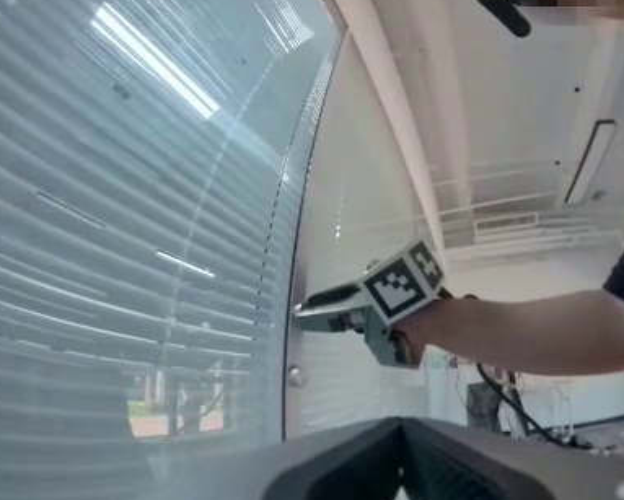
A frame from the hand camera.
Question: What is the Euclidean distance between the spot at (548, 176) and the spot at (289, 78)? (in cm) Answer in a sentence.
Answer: The distance separating the spot at (548, 176) and the spot at (289, 78) is roughly 334.8 cm.

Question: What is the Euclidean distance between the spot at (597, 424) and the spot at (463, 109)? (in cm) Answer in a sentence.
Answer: The distance separating the spot at (597, 424) and the spot at (463, 109) is roughly 403.4 cm.

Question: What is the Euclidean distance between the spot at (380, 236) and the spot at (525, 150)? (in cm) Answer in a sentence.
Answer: The distance separating the spot at (380, 236) and the spot at (525, 150) is roughly 264.5 cm.

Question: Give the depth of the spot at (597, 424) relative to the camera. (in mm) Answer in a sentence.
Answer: The z-distance from the camera to the spot at (597, 424) is 1167 mm.

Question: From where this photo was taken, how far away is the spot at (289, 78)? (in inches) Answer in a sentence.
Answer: Measured from the camera, the spot at (289, 78) is 19.9 in away.

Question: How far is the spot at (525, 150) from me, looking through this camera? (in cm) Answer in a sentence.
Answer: The range from the camera to the spot at (525, 150) is 203.9 cm.

